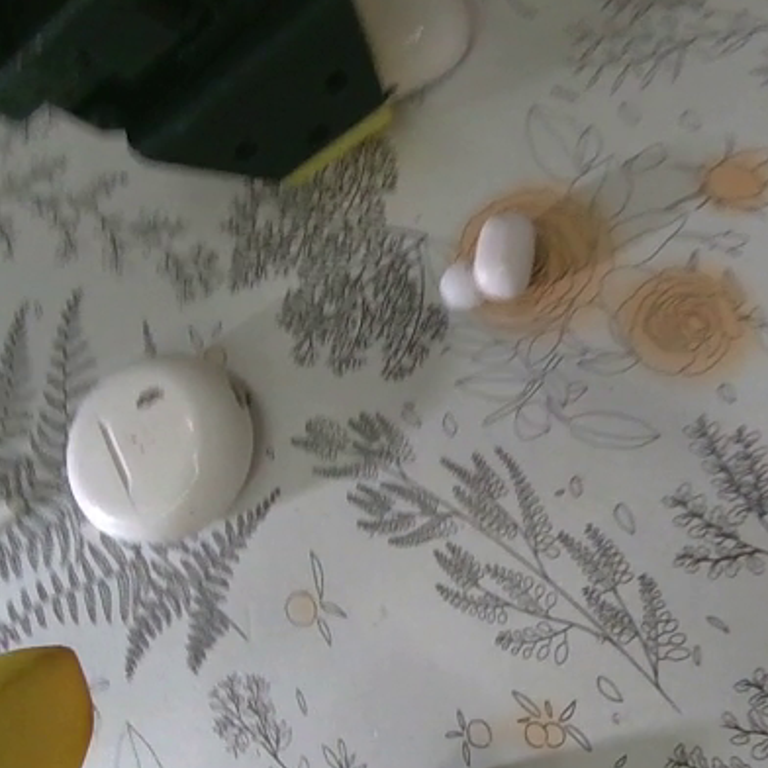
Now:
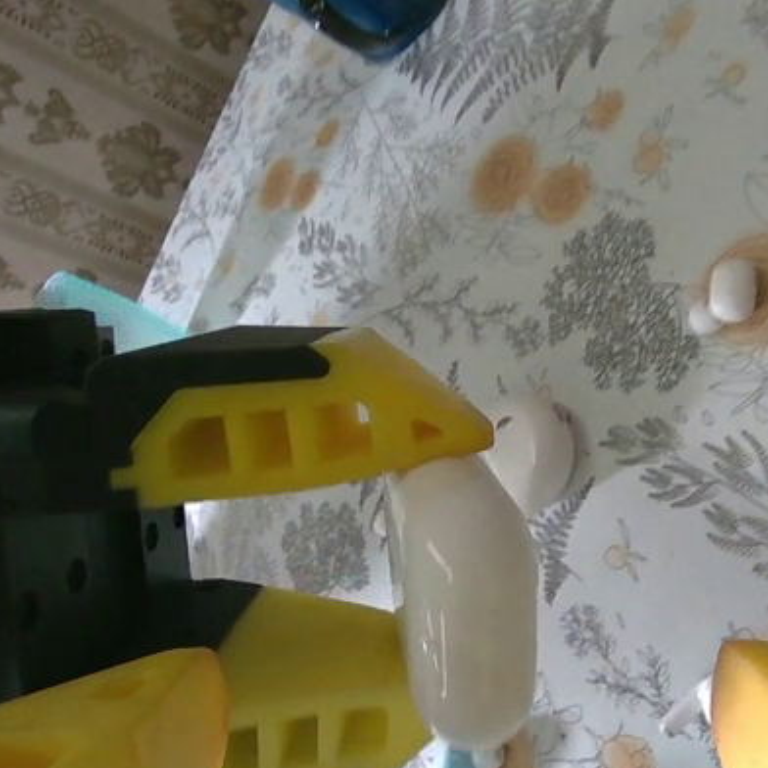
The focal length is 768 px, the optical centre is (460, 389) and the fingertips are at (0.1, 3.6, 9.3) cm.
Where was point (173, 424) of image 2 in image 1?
out of view
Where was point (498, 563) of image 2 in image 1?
out of view
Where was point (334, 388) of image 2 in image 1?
out of view
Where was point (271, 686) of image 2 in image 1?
out of view
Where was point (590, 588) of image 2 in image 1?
[259, 651]
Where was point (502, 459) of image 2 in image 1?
[140, 453]
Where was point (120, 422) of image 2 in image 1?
out of view
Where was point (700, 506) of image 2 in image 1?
[429, 546]
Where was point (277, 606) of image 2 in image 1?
out of view
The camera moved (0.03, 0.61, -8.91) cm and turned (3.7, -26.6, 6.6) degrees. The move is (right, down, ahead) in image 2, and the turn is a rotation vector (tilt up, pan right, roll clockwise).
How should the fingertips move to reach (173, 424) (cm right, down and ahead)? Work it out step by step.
Same point in image 1: out of view, so can't triangulate
Depth ≈ 12.7 cm
Right of the camera = (x − centre x) × depth / focal length = (173 − 460) × 12.7 / 768 = -4.7 cm
Down from the camera = (y − centre y) × depth / focal length = (424 − 389) × 12.7 / 768 = 0.6 cm
From the fingertips = (right, down, depth) − fingertips = (-4.7, 0.6, 12.7) − (0.1, 3.6, 9.3) = (-4.8, -3.0, 3.4) cm
Would the fingertips close on that exact spot? no
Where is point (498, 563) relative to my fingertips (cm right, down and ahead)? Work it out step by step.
Same point in image 1: out of view, so can't triangulate
Depth ≈ 12.1 cm
Right of the camera = (x − centre x) × depth / focal length = (498 − 460) × 12.1 / 768 = 0.6 cm
Down from the camera = (y − centre y) × depth / focal length = (563 − 389) × 12.1 / 768 = 2.7 cm
From the fingertips = (right, down, depth) − fingertips = (0.6, 2.7, 12.1) − (0.1, 3.6, 9.3) = (0.5, -0.9, 2.8) cm
Would the fingertips close on that exact spot? no
